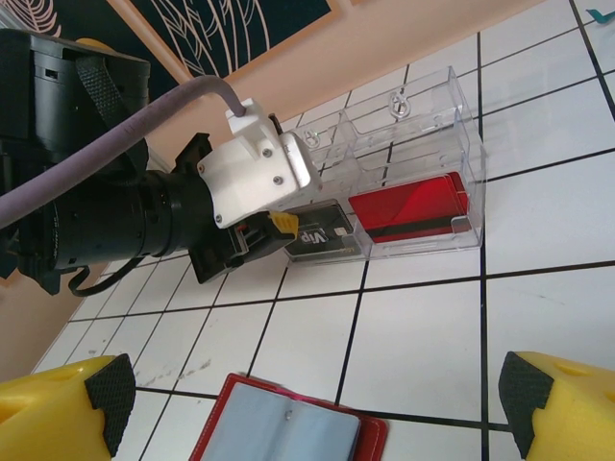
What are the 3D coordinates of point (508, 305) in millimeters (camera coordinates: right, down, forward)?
(131, 46, 245)

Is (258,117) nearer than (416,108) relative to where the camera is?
Yes

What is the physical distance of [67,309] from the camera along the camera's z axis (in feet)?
2.380

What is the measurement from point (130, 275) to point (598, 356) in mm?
646

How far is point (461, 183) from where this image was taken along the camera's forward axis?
0.273 metres

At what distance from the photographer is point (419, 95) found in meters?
0.477

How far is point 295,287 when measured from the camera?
379 millimetres

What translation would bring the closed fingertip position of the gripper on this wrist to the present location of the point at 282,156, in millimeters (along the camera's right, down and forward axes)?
(-18, -84, 146)

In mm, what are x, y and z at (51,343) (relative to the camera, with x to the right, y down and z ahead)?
(-470, 200, 691)

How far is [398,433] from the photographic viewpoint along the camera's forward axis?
233 millimetres

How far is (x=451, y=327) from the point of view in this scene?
0.258 metres

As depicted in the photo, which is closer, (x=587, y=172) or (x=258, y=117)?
(x=258, y=117)

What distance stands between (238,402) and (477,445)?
183 millimetres

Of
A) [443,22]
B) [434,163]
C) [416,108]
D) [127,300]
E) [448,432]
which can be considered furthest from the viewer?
[127,300]

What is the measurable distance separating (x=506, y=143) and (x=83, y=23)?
0.777 metres

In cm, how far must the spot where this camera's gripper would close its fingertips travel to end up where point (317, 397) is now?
20.9

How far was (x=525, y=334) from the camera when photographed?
0.228m

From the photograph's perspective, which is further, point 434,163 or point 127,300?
point 127,300

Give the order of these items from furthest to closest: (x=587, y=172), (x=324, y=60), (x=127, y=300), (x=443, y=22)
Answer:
(x=324, y=60) → (x=127, y=300) → (x=443, y=22) → (x=587, y=172)

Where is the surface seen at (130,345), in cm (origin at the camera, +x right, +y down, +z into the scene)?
(-23.2, 14.5, 49.4)

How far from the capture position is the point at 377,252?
0.345m

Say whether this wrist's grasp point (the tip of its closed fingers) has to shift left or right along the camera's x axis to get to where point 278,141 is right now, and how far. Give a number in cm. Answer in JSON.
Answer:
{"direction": "left", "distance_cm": 2.0}

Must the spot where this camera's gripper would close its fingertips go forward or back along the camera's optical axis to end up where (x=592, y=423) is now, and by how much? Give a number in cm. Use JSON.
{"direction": "back", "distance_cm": 2.9}

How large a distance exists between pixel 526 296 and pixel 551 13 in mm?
377

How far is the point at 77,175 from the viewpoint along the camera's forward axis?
0.116 metres

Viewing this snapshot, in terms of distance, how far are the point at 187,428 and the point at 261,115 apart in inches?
11.02

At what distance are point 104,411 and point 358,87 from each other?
0.607 meters
